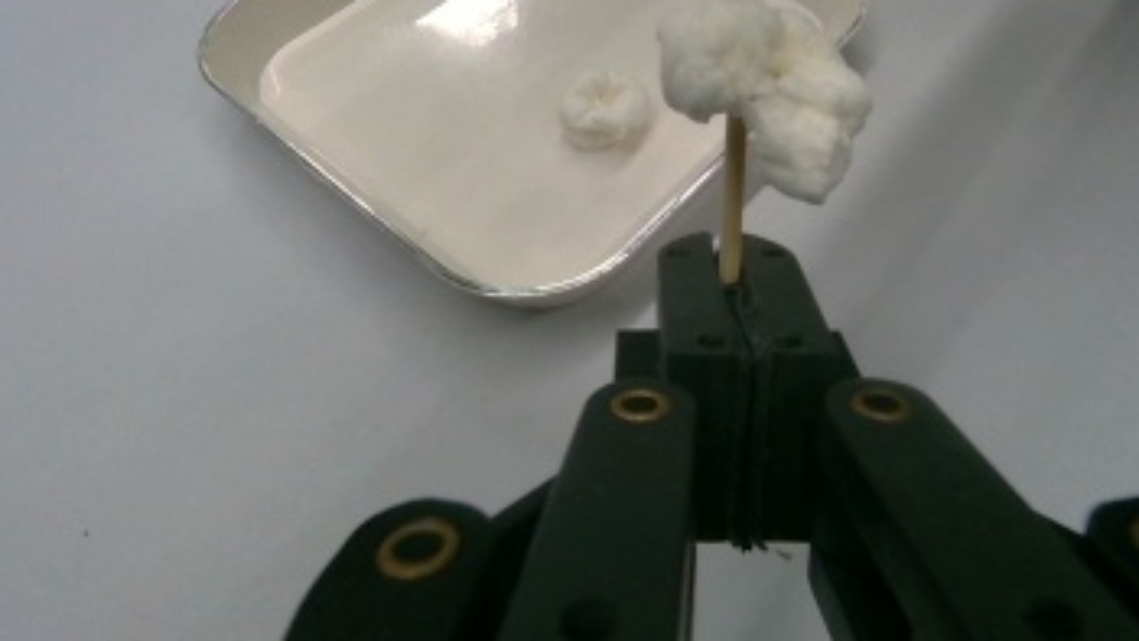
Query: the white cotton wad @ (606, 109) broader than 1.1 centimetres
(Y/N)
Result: Y
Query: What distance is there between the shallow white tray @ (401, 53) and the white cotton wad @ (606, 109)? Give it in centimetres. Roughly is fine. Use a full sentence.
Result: Between the shallow white tray @ (401, 53) and the white cotton wad @ (606, 109), the distance is 8 centimetres.
